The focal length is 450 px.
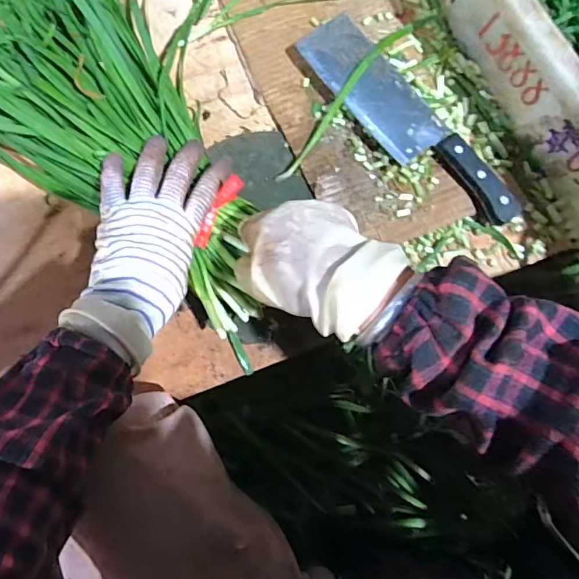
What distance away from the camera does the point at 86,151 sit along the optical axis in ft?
1.22

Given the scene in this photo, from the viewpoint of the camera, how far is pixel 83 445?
10.63 inches

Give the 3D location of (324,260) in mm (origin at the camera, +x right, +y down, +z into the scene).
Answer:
(20, -22, 299)

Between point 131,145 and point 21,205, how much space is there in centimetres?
14.1

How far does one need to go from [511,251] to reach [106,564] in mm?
437

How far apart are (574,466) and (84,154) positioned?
1.290ft

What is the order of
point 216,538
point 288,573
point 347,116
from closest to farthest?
point 216,538, point 288,573, point 347,116

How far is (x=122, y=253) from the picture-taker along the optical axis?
1.074 feet

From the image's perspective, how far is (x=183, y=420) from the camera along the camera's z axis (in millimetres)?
383

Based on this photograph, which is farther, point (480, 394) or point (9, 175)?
point (9, 175)

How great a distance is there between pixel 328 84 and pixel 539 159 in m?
0.23

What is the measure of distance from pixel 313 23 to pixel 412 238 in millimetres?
259

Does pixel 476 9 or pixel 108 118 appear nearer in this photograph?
pixel 108 118

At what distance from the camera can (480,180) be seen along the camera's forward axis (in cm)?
45.4

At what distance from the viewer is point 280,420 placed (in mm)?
513

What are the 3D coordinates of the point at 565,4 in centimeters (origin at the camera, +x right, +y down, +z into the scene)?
(30.0, -31.8, 50.4)

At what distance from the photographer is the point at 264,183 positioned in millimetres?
451

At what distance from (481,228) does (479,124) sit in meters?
0.11

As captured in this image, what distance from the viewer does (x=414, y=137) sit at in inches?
18.00

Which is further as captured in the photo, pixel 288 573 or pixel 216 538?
pixel 288 573

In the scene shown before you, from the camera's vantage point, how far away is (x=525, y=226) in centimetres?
48.1

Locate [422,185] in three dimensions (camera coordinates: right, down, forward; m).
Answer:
(0.128, -0.108, 0.462)

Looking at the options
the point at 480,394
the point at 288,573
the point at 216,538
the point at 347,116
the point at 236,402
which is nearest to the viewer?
the point at 480,394
